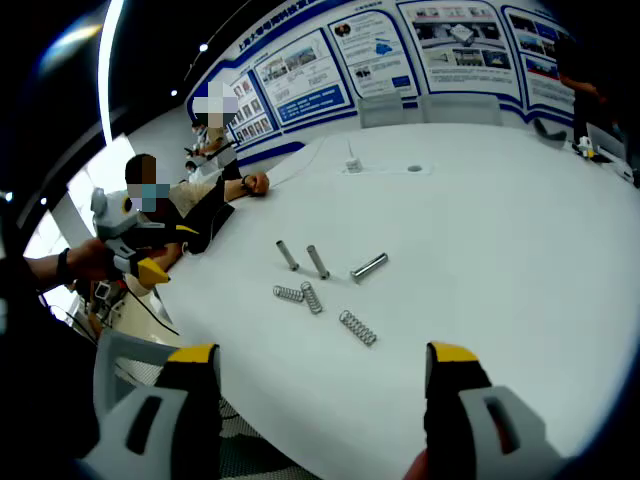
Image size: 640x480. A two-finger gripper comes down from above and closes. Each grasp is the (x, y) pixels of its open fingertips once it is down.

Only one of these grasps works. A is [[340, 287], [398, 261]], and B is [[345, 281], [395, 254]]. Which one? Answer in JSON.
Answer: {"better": "B", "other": "slips"}

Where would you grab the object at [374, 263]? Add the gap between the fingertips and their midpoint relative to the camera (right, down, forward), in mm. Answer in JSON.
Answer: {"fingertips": [[342, 282], [397, 253]], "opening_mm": 89, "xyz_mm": [66, 28, 288]}

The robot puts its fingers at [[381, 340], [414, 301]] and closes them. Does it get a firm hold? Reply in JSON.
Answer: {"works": false, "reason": "misses"}

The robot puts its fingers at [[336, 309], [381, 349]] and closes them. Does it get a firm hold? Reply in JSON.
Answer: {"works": true}

